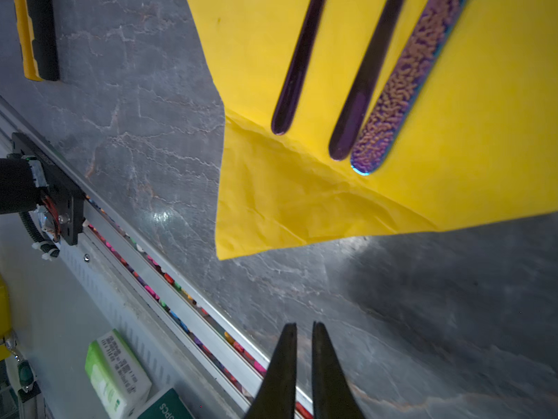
Which sits in front relative to the camera, point <157, 365> or the yellow paper napkin at <490, 138>?
Answer:
the yellow paper napkin at <490, 138>
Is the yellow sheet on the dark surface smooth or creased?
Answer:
The yellow sheet is creased.
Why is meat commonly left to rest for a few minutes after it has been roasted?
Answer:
Resting allows the juices to redistribute, so that less liquid is lost when the meat is carved.
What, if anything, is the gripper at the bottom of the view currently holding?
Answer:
The gripper is not holding anything.
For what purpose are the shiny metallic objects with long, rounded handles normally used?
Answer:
They appear to be cutlery, which is normally used for eating food.
